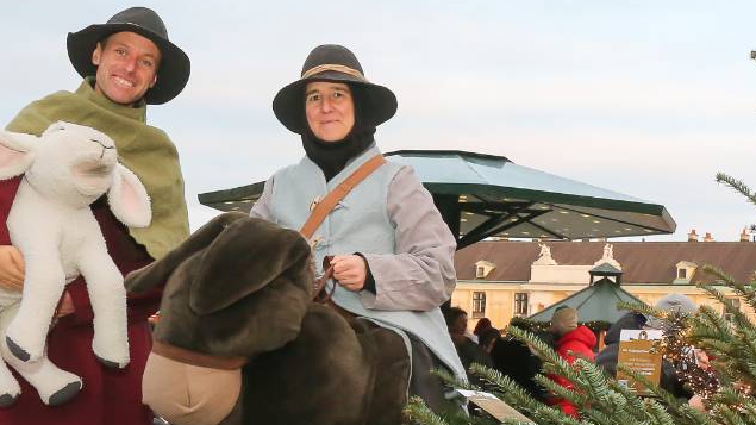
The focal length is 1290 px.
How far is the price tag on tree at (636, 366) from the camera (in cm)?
368.0
